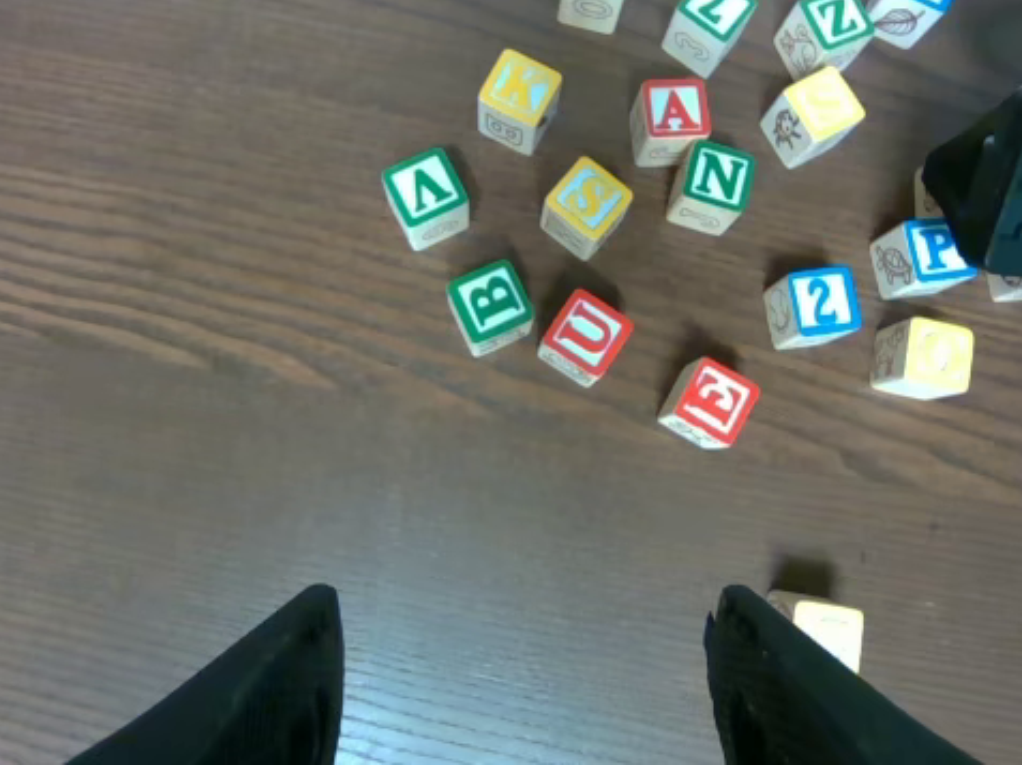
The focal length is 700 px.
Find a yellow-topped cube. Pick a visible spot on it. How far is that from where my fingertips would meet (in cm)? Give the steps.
Where the fingertips would meet: at (512, 626), depth ≈ 9.5 cm
Yellow-topped cube: at (517, 103), depth ≈ 31.6 cm
Forward = object depth - fingertip depth = 31.6 - 9.5 = 22.1 cm
Right of the fingertips ≈ 0.0 cm
Down from the fingertips ≈ -15.9 cm
Total distance = √(forward² + right² + down²) = √(22.1² + 0.0² + (-15.9)²) = 27.2 cm
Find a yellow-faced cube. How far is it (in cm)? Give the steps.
Pixel: (588, 200)
Edges: (560, 240), (610, 176)
Size in pixels = √((610 - 560)² + (240 - 176)²) = 81 px
Actual size ≈ 3.6 cm
Depth = focal length · actual size / size in pixels = 700 · 3.6 / 81 = 31.1 cm
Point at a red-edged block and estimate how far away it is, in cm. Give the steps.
Pixel: (588, 335)
Edges: (563, 371), (607, 305)
Size in pixels = √((607 - 563)² + (371 - 305)²) = 79 px
Actual size ≈ 3.4 cm
Depth = focal length · actual size / size in pixels = 700 · 3.4 / 79 = 30.1 cm
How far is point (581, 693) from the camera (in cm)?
30.7
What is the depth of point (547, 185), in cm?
34.3
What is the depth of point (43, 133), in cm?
33.3
